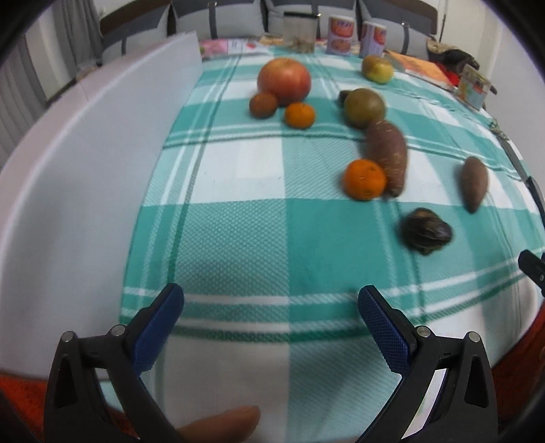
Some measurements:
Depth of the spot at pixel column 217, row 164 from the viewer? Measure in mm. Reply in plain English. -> The camera sees the spot at pixel column 217, row 164 at a depth of 179 mm.
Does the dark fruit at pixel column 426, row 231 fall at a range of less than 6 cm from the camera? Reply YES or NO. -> NO
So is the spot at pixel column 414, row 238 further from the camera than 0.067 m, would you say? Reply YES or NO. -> YES
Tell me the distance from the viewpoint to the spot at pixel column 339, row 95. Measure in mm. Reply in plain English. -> Measured from the camera, the spot at pixel column 339, row 95 is 218 mm away.
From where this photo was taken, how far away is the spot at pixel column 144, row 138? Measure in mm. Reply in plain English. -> The camera is separated from the spot at pixel column 144, row 138 by 159 mm.
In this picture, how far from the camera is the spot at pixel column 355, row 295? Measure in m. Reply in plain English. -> The spot at pixel column 355, row 295 appears at a camera distance of 0.117 m.
